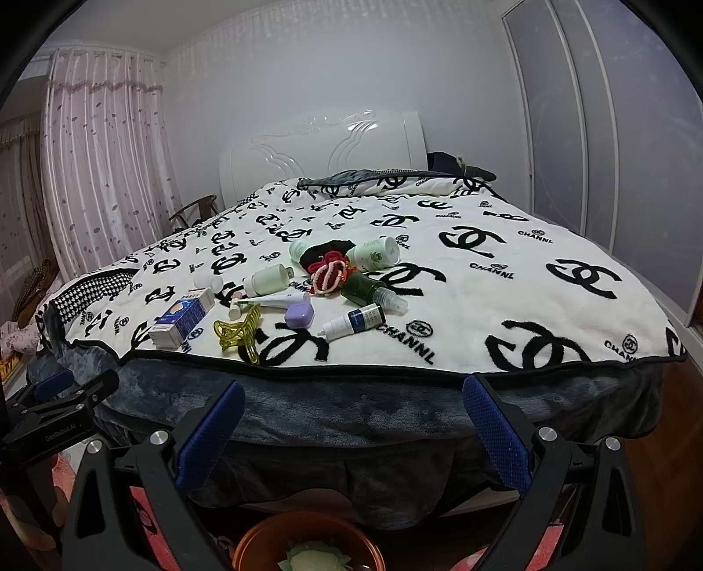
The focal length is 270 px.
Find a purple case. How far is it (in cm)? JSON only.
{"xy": [300, 315], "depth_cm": 31.4}
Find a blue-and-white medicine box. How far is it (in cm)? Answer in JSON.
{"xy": [181, 323], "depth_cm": 32.2}
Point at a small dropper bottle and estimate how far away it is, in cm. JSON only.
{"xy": [355, 323], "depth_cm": 27.3}
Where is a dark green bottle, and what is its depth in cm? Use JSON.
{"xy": [367, 288], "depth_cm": 31.1}
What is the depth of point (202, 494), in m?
0.271
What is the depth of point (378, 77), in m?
1.671
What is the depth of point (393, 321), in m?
0.282
